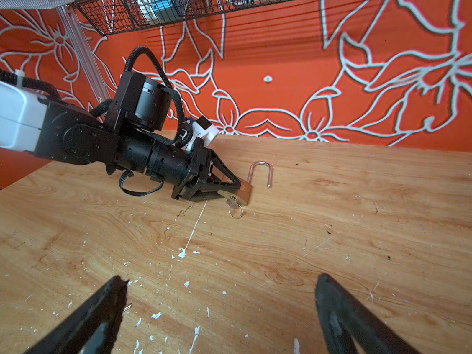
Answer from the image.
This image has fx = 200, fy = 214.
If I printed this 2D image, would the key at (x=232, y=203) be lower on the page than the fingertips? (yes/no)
No.
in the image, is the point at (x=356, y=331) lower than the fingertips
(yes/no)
Yes.
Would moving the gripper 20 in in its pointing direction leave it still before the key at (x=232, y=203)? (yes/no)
No.
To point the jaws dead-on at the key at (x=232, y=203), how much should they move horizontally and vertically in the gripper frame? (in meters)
0.025 right and 0.123 down
